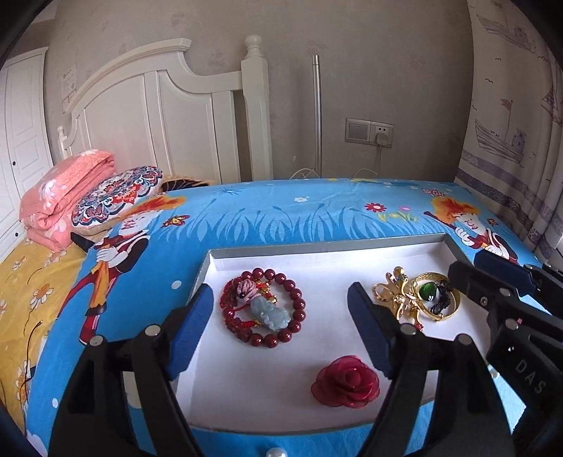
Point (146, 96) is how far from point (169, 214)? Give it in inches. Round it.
28in

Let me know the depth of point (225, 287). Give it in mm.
Roughly 204mm from the viewpoint.

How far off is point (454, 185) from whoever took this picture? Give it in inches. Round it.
Depth: 17in.

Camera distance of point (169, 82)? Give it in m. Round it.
0.61m from the camera.

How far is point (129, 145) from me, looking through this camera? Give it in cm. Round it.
Close to 78cm.

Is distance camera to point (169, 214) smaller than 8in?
No

